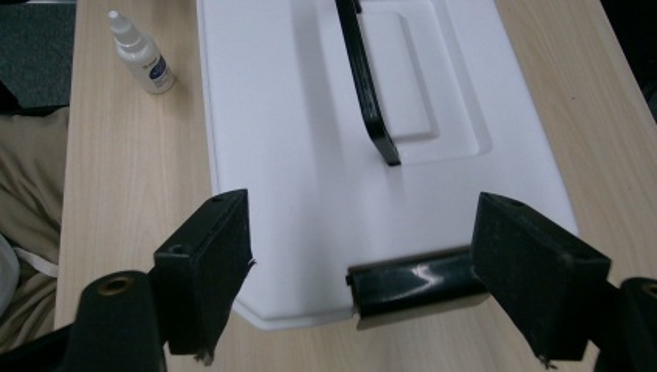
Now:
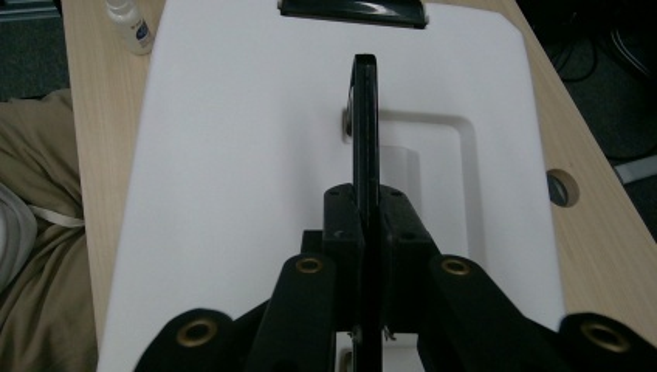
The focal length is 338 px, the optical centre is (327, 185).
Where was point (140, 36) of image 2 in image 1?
[154, 76]
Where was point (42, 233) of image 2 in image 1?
[24, 282]
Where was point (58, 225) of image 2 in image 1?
[43, 274]
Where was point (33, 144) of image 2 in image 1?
[29, 177]
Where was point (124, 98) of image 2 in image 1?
[128, 146]
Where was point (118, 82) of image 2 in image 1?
[124, 126]
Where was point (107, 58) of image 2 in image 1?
[117, 93]
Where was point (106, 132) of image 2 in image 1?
[100, 188]
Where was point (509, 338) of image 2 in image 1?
on the gripper
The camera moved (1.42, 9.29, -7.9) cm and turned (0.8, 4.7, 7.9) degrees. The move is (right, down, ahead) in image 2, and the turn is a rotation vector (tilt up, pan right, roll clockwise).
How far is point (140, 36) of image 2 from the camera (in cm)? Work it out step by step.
Same point in image 1: (154, 76)
Lens distortion: small
With the camera's turn undone = (154, 76) rotated by (-0.8, -4.7, -7.9) degrees = (104, 104)
Disparity in y = 104 - 36 = 68 px
Pixels from centre = 104 - 185 = -81 px
Depth = (focal length × move down - pixels from centre × move ahead) / disparity = (338 × 9.29 - (-81) × (-7.9)) / 68 = (3140.02 - 639.9) / 68 = 2500.12 / 68 = 36.8 cm
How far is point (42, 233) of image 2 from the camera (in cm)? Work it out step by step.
Same point in image 1: (24, 282)
Lens distortion: small
With the camera's turn undone = (24, 282) rotated by (-0.8, -4.7, -7.9) degrees = (-13, 342)
Disparity in y = 342 - 233 = 109 px
Pixels from centre = 342 - 185 = 157 px
Depth = (focal length × move down - pixels from centre × move ahead) / disparity = (338 × 9.29 - 157 × (-7.9)) / 109 = (3140.02 - (-1240.3)) / 109 = 4380.32 / 109 = 40.2 cm
